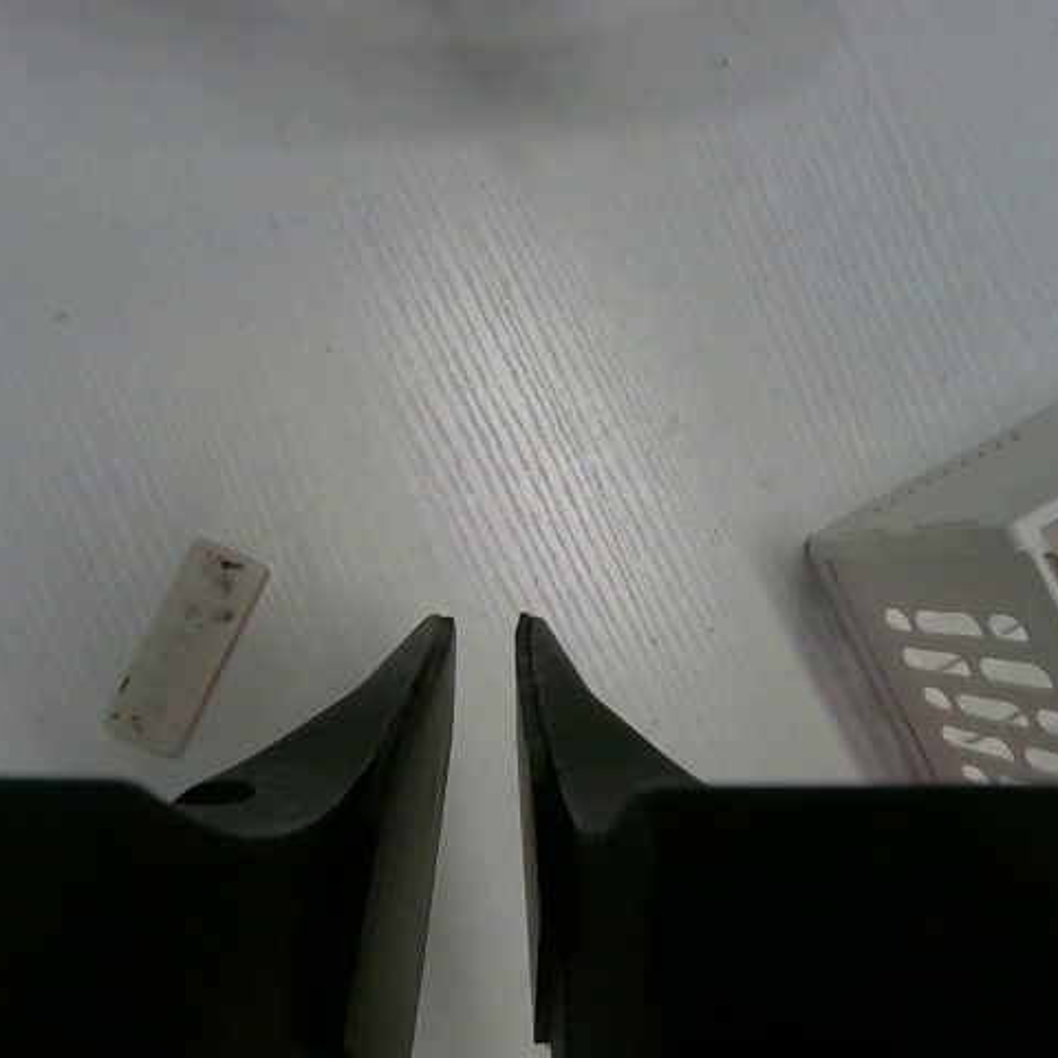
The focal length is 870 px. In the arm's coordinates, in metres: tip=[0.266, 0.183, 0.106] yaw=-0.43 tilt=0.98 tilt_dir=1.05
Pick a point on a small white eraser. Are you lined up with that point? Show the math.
Small white eraser: at (214, 589)
Spot straight below the gripper: (449, 631)
Error right in the picture ~ -0.063 m
Error up in the picture ~ 0.011 m
Picture right, in the arm's axes = (cos(yaw), sin(yaw)) = (cos(-0.43), sin(-0.43)) = (0.909, -0.417)
Picture up, in the arm's axes = (-sin(yaw), cos(yaw)) = (0.417, 0.909)
Move = error right * picture right + error up * picture up = -0.063 * (0.909, -0.417) + 0.011 * (0.417, 0.909) = (-0.053, 0.036) m
Goal = tip + move = (0.266, 0.183) + (-0.053, 0.036) = (0.213, 0.219) m
Length of the move = sqrt((-0.053)**2 + 0.036**2) = 0.064 m
Lined up (within 0.02 m)? 0.064 >= 0.02, so no
